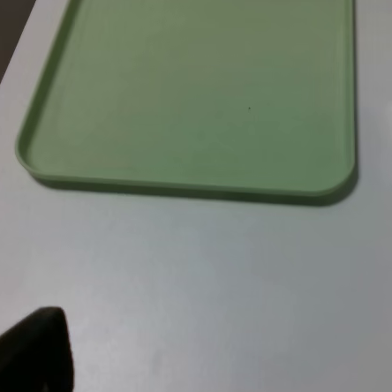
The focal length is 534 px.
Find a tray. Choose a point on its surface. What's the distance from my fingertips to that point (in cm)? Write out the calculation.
Where the fingertips would meet: at (264, 339), depth ≈ 12.4 cm
Tray: at (200, 90), depth ≈ 40.6 cm
Forward = object depth − fingertip depth = 40.6 − 12.4 = 28.2 cm
Right of the fingertips ≈ -4.1 cm
Down from the fingertips ≈ -12.0 cm
Total distance = √(forward² + right² + down²) = √(28.2² + (-4.1)² + (-12.0)²) = 30.9 cm
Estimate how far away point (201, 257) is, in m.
0.343
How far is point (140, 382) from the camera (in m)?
0.305
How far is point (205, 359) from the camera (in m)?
0.309
